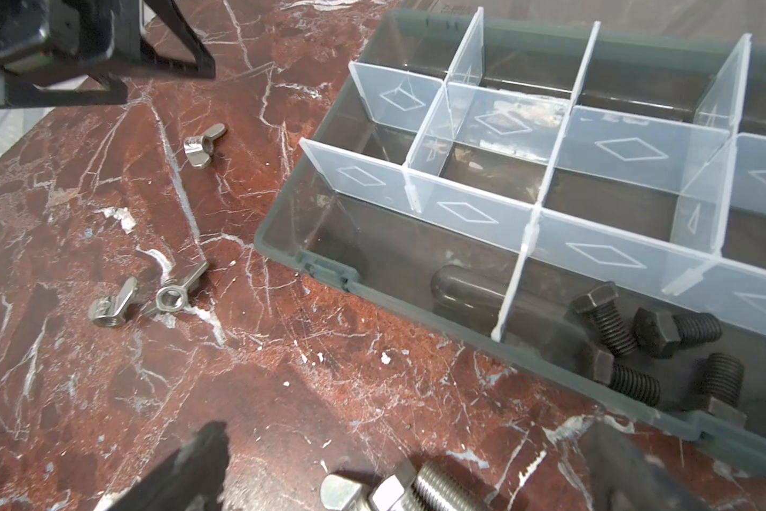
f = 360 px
In a left-right flipped copy of this picture, which side would the black bolt located at [595, 305] be on relative to the black screw located at [723, 368], left or right? right
For someone facing the lens head-on, which arm, left or right, would have to reach across their body to touch the black screw located at [723, 368]? right
With respect to the black bolt located at [595, 305], does a rightward slide of the gripper in the camera image move it away from it or toward it? toward it
